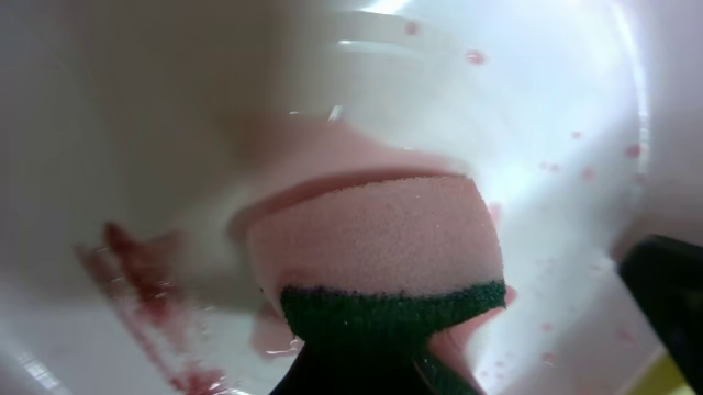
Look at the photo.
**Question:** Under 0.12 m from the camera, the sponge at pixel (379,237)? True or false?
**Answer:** true

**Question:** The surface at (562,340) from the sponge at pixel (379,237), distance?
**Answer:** 89 mm

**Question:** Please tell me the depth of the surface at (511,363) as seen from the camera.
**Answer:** 117 mm

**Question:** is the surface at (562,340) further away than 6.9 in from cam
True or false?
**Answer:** false

